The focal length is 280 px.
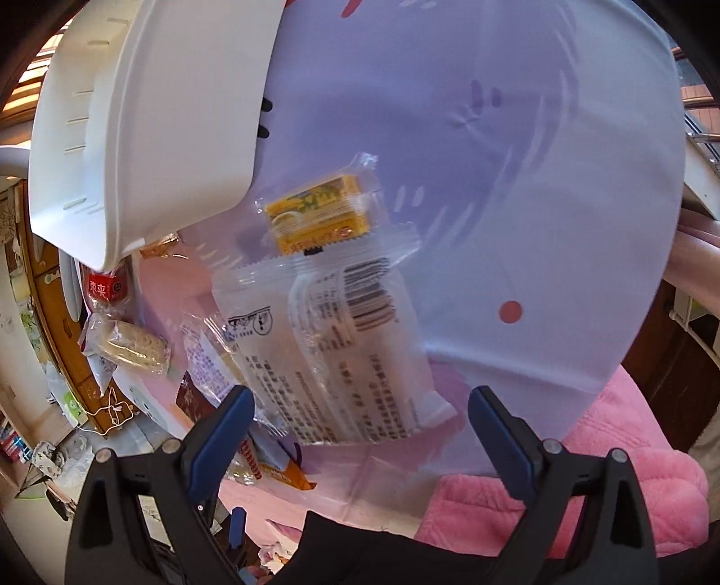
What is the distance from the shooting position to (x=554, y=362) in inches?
4.99

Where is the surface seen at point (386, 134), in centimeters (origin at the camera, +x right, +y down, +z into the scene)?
(1.1, -7.7, 10.4)

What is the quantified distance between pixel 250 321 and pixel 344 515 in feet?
1.052

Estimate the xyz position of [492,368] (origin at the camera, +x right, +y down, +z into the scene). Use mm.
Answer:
(74, 33, 140)

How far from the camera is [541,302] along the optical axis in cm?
11.6

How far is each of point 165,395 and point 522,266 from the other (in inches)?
15.94

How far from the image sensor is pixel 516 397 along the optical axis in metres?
0.144

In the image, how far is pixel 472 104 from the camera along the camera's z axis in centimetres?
8.6

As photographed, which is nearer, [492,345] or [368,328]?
[368,328]

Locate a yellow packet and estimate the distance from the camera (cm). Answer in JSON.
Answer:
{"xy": [319, 216], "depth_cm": 11.3}

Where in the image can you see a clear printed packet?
(333,351)

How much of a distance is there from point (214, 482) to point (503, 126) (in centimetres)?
17.6

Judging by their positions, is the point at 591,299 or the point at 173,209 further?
the point at 591,299

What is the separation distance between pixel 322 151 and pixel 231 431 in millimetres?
127

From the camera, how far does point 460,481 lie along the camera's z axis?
0.604 ft

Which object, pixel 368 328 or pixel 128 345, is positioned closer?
pixel 368 328

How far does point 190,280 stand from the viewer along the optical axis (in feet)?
0.577

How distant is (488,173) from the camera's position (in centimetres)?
9.9

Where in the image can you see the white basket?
[148,112]

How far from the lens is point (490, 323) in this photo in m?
0.129
